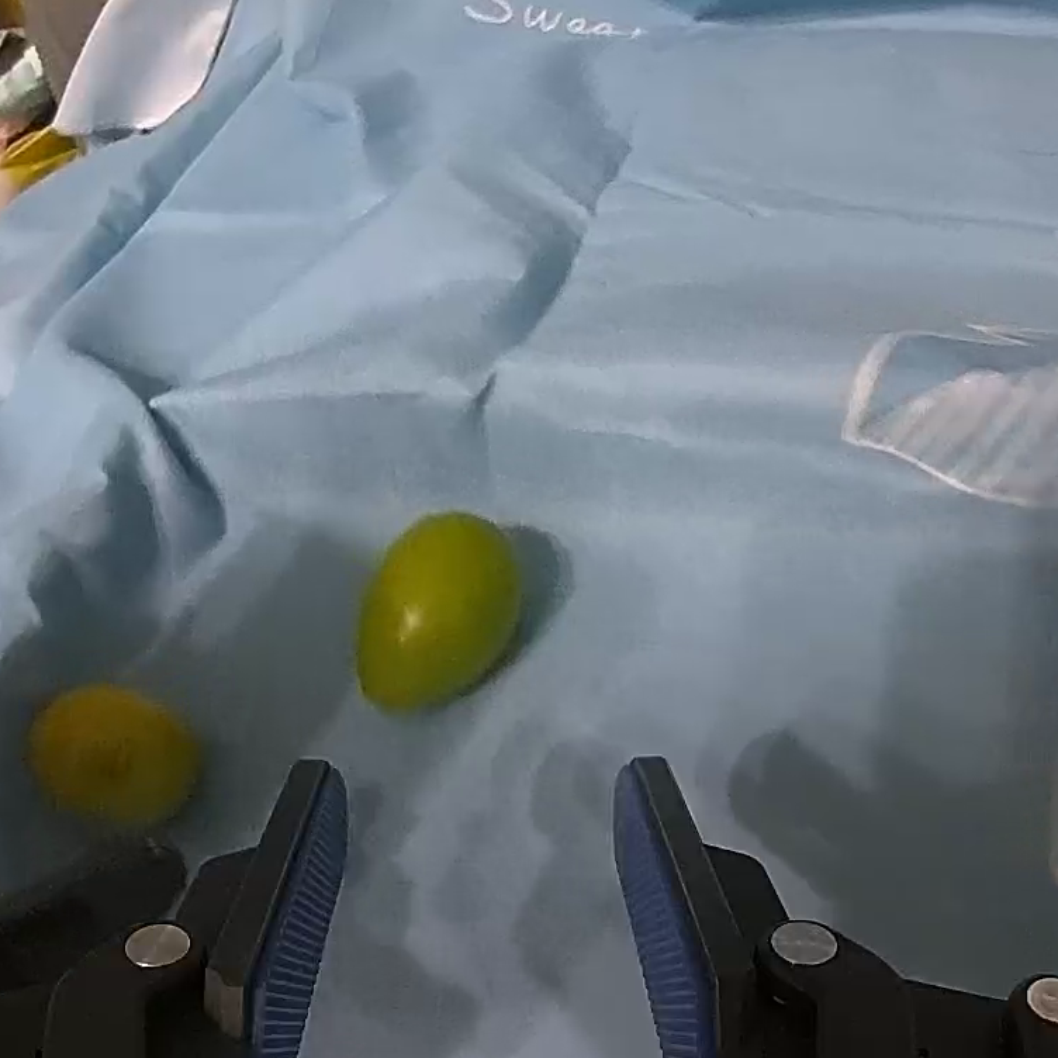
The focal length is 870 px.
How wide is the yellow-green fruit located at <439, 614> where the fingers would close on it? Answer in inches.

1.3 inches

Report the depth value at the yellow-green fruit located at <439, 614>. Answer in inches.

6.9 inches

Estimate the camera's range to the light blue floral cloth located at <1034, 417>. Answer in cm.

15.3 centimetres

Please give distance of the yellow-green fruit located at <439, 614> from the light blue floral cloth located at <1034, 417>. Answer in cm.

13.2 centimetres

